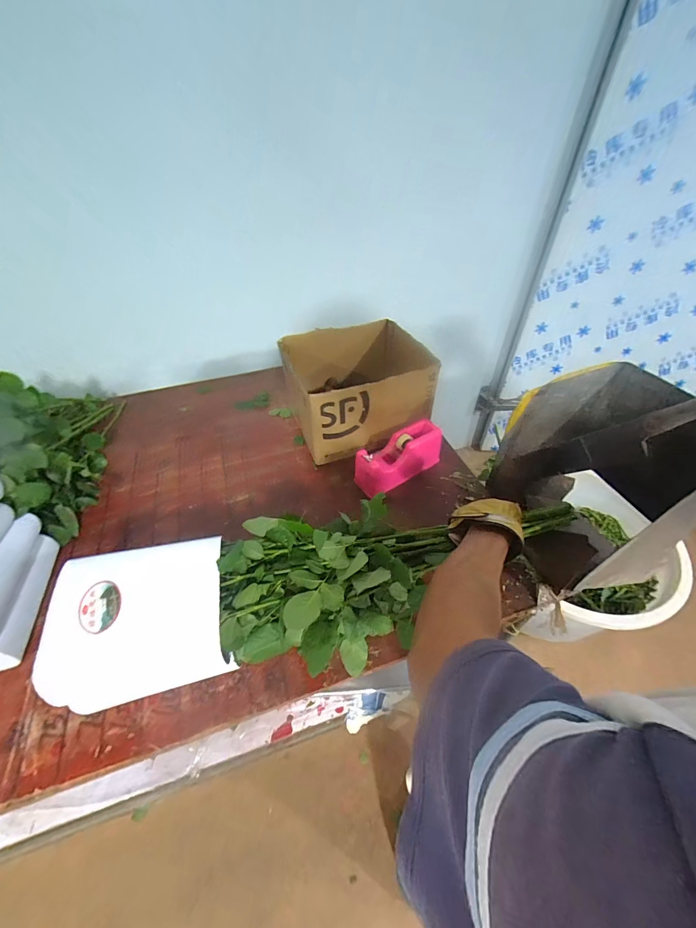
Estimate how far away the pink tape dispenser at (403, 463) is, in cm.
79.4
